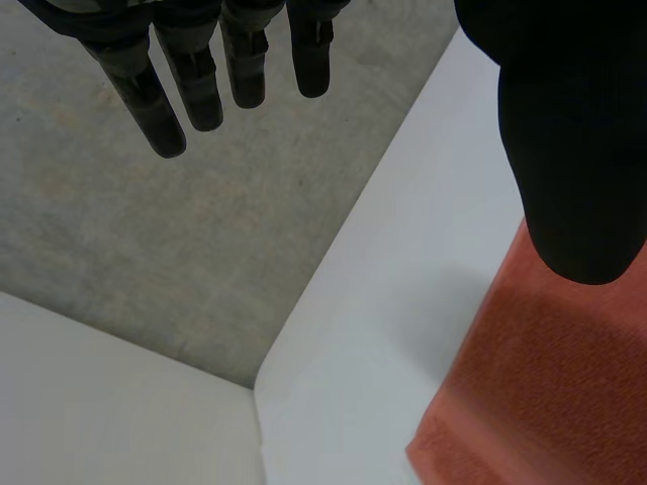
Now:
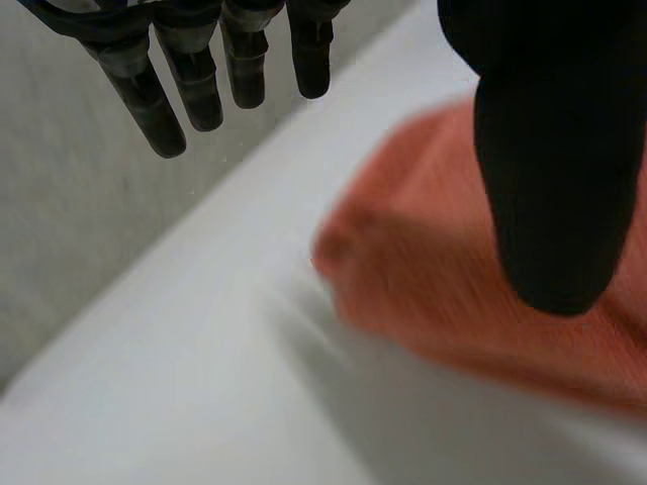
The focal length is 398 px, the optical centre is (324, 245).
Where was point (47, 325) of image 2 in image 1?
[269, 323]
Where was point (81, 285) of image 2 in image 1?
[287, 282]
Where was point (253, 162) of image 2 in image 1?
[409, 128]
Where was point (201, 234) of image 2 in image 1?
[390, 206]
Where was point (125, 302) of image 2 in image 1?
[338, 284]
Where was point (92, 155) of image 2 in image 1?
[271, 165]
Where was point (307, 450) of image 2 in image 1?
out of view
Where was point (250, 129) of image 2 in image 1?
[394, 99]
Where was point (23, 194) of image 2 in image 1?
[229, 214]
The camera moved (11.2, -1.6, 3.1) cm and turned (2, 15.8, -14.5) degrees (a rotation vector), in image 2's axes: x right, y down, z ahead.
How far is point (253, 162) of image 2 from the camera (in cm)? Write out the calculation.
Match in image 1: (409, 128)
Lens distortion: small
Without the rotation = (409, 128) rotated by (-2, -15.8, 14.5) degrees = (323, 156)
Parallax in x = 323 - 253 = 70 px
Pixels from centre = 323 - 324 = -1 px
Depth = (focal length * move right - pixels from centre * move ahead) / parallax = (398 * 11.2 - (-1) * 3.1) / 70 = (4457.6 - (-3.1)) / 70 = 4460.7 / 70 = 63.7 cm
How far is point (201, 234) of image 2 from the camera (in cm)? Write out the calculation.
Match in image 1: (390, 206)
Lens distortion: small
Without the rotation = (390, 206) rotated by (-2, -15.8, 14.5) degrees = (286, 224)
Parallax in x = 286 - 201 = 85 px
Pixels from centre = 286 - 324 = -38 px
Depth = (focal length * move right - pixels from centre * move ahead) / parallax = (398 * 11.2 - (-38) * 3.1) / 85 = (4457.6 - (-117.8)) / 85 = 4575.4 / 85 = 53.8 cm
